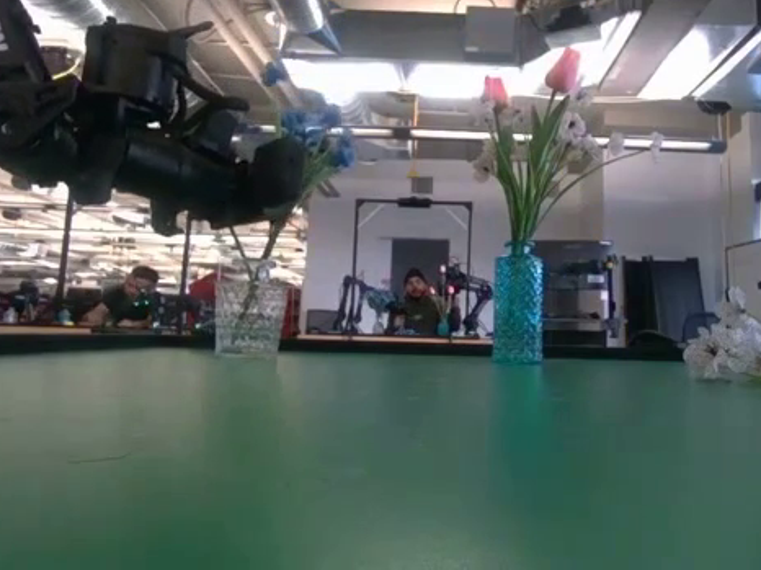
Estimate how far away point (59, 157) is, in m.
0.42
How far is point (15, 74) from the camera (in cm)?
39.7
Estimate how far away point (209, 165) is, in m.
0.48
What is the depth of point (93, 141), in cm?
40.8
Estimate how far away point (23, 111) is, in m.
0.39
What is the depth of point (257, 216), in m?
0.53
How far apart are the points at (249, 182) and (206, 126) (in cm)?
6.2
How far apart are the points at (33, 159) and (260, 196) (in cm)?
16.4
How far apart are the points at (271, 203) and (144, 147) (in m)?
0.11
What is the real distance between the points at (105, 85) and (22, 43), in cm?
7.0
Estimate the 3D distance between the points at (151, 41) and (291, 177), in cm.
14.9
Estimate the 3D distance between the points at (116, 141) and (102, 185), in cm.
3.6
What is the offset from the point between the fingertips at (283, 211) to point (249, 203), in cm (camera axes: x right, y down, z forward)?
-0.8, 0.1, -7.8
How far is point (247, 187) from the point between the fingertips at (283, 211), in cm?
9.5
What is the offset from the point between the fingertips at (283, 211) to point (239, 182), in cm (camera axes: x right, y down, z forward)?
-1.0, -1.6, -9.7
